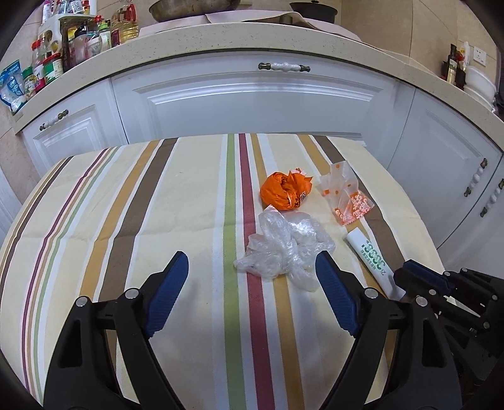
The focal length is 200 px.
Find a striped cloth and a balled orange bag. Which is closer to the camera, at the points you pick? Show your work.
Striped cloth: pixel (240, 341), depth ~ 12.0 cm
Balled orange bag: pixel (282, 191), depth ~ 19.1 cm
Depths: 12.0 < 19.1
Closer to the camera: striped cloth
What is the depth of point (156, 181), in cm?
24.8
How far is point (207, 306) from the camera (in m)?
0.139
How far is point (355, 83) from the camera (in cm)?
40.4
